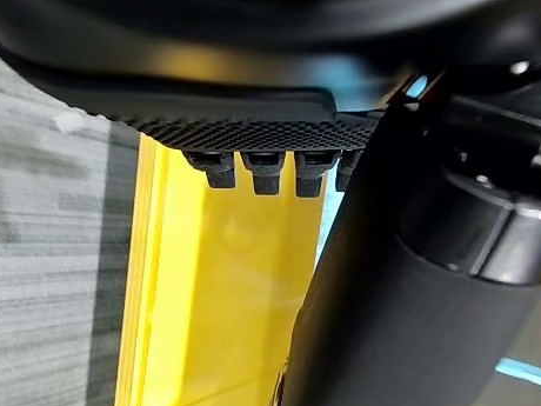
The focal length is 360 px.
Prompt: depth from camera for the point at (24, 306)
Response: Close to 57.3 centimetres.

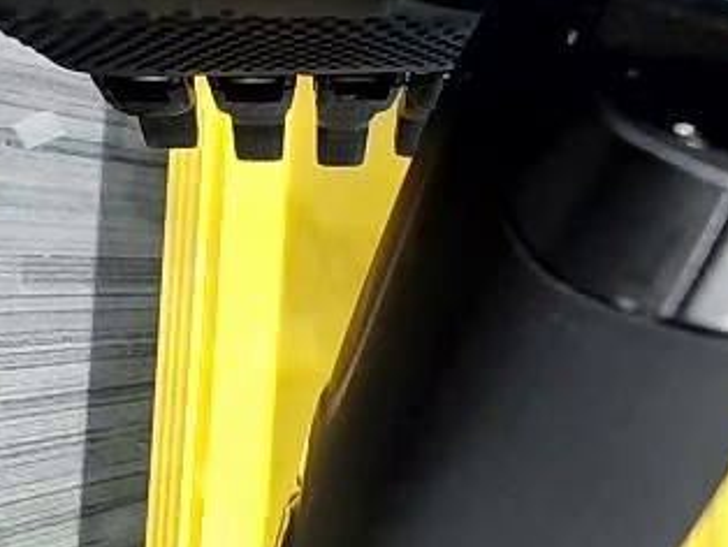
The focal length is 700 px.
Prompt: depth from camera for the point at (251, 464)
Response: Close to 56.1 centimetres.

